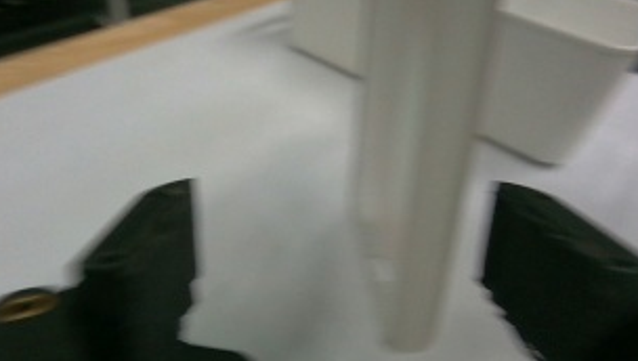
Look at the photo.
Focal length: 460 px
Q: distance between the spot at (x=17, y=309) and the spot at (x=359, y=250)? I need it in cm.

20.7 cm.

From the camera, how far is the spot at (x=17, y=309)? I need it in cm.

6.0 cm.

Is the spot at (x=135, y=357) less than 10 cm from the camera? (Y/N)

Y.

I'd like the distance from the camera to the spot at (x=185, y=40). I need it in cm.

42.8 cm.

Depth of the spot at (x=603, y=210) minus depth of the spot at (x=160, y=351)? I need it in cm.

23.1 cm.

